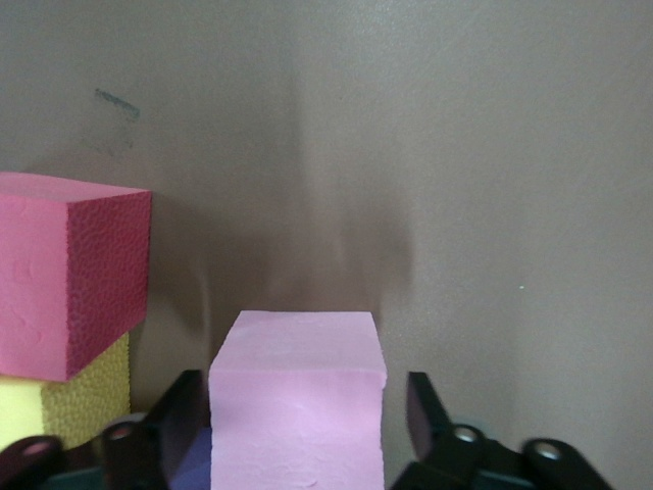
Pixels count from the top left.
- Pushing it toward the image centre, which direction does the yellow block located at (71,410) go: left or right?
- right
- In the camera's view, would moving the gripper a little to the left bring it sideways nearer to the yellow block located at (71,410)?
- yes
